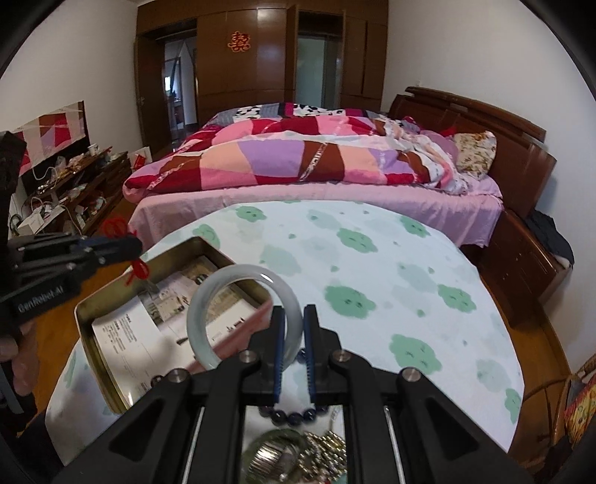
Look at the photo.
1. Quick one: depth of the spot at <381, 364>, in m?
0.206m.
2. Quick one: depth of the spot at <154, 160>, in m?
2.647m.
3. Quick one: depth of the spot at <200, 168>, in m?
0.769m.
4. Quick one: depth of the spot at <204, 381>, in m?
0.068m.
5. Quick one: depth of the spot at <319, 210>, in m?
0.411m.
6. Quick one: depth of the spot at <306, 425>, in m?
0.162m.
